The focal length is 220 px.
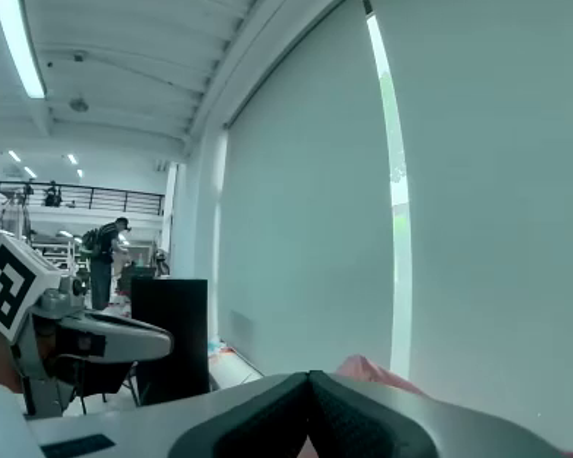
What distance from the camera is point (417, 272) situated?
51.6 centimetres

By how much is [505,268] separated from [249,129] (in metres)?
1.74

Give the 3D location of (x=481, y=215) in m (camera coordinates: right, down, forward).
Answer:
(0.437, -0.046, 0.398)

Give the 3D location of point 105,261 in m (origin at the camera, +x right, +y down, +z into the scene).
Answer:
(-2.457, 0.351, 2.578)

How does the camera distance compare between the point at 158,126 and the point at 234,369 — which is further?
the point at 158,126

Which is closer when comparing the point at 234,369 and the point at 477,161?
the point at 477,161

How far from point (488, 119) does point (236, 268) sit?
1516 mm

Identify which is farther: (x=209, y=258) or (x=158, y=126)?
(x=158, y=126)

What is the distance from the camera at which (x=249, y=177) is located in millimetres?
1524

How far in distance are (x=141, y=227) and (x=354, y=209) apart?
464.6 cm

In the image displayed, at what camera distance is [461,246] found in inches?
16.92

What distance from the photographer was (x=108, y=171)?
12.815 ft

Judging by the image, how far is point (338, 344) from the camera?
69.6cm

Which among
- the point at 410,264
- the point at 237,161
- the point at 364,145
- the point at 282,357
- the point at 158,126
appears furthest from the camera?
the point at 158,126

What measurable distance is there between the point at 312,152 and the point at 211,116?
1634mm

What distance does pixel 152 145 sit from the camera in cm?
268.3

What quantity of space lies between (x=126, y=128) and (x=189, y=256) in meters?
1.99

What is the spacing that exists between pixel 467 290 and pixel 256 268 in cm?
105.7

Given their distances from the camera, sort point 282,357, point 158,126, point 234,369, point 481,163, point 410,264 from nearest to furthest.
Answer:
1. point 481,163
2. point 410,264
3. point 282,357
4. point 234,369
5. point 158,126

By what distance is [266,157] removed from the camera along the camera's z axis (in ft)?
4.41

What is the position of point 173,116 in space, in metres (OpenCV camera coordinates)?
(-1.329, -1.344, 2.411)

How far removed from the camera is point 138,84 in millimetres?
1846

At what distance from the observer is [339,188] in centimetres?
80.5
